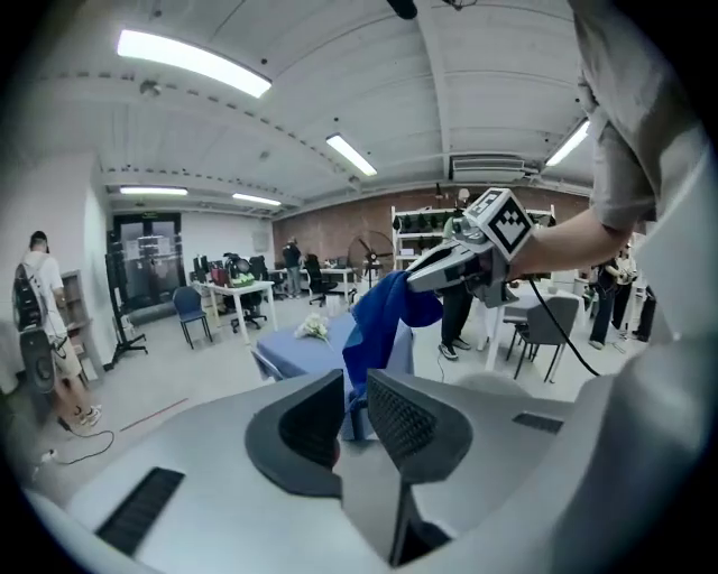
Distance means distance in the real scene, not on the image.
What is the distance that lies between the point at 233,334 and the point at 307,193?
383.4cm

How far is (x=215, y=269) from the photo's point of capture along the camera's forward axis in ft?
6.742

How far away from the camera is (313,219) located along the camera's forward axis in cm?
465.0

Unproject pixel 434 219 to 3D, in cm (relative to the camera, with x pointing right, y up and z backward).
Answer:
(145.2, 124.0, -278.8)

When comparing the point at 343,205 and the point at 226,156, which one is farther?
the point at 343,205

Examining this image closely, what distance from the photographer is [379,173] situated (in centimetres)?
314.3

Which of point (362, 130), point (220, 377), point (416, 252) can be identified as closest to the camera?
point (220, 377)

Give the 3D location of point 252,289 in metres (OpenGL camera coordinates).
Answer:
(-1.298, -0.031, -1.987)

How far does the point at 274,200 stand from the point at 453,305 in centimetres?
431.2

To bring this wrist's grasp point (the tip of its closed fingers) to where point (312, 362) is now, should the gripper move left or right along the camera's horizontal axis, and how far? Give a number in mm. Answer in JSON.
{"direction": "left", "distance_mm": 177}

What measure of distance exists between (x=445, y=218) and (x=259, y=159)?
3421mm

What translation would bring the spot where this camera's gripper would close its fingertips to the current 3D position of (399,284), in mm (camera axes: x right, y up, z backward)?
(57, 58, -129)

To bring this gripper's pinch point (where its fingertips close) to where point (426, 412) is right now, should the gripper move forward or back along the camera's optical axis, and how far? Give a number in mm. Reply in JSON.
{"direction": "back", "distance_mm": 55}

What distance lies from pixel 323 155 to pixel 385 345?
3319mm

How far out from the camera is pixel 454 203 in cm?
269.1

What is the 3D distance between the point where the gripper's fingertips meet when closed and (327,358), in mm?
622

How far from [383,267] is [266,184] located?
10.972 ft

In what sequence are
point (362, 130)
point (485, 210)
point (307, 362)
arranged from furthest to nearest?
point (362, 130) → point (307, 362) → point (485, 210)

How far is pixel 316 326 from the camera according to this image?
859 mm

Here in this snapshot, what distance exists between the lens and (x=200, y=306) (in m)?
2.074

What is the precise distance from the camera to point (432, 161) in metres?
2.549

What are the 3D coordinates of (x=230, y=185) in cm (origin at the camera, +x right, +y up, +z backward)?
(-264.8, 218.6, -282.8)

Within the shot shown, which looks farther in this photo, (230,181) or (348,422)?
(230,181)

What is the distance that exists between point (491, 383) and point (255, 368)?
6.519 ft

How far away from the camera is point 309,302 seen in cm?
409.2

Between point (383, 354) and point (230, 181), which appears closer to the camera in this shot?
point (383, 354)

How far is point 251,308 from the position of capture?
105.58 inches
